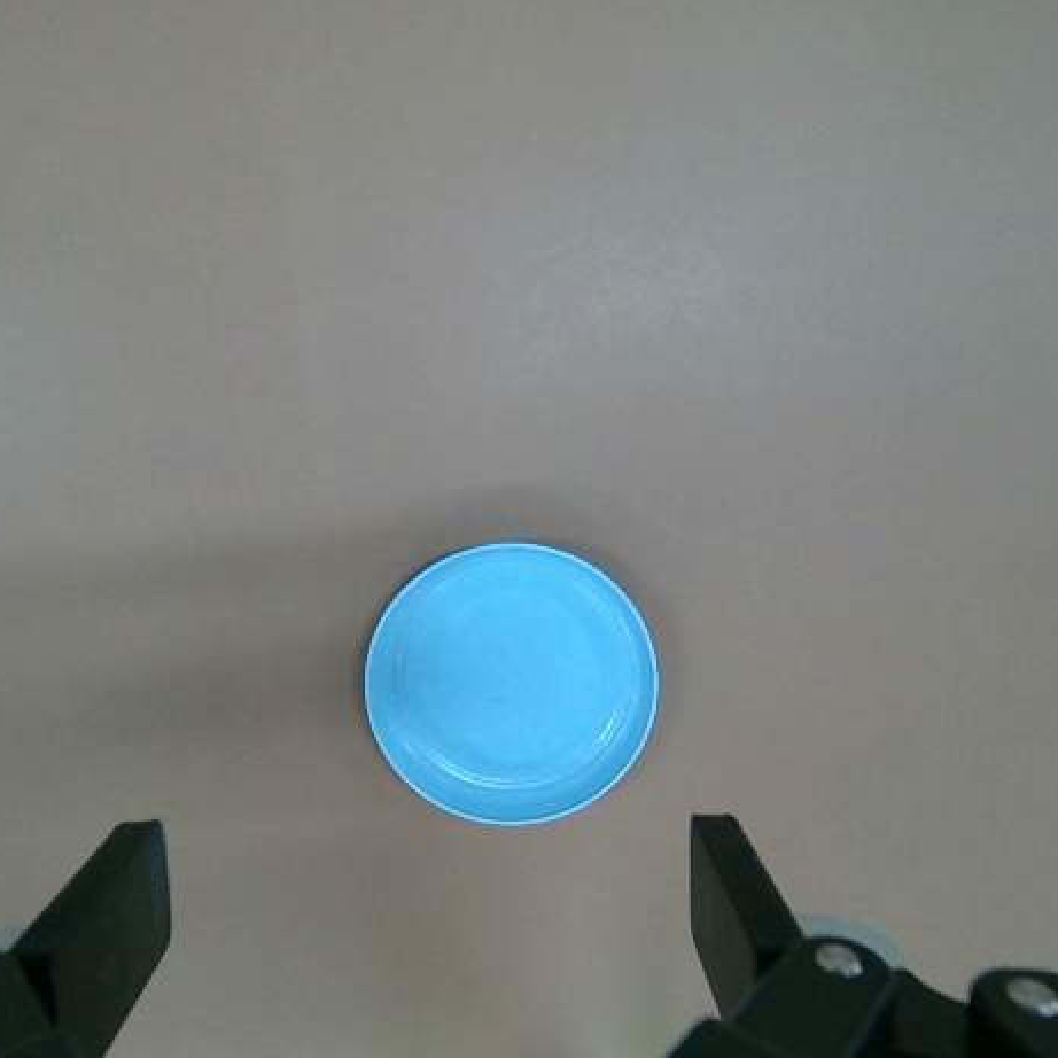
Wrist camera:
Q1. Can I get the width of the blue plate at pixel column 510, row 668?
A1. I'd put it at 7.7 in.

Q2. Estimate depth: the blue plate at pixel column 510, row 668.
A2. Somewhere near 24.3 in.

